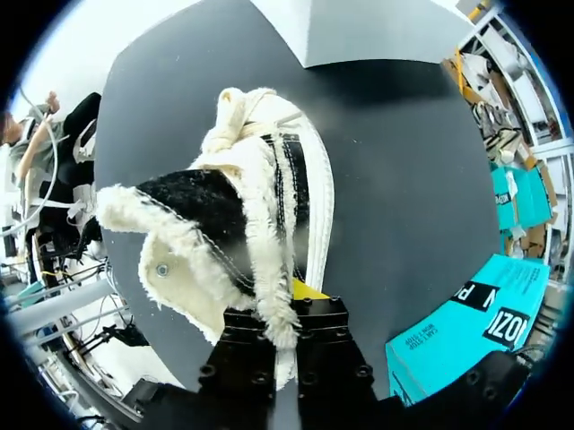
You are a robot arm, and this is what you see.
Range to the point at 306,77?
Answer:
0.187m
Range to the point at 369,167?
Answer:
0.189m
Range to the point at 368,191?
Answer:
0.189m
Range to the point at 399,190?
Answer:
0.189m
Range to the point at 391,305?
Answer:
0.192m
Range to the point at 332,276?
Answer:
0.192m
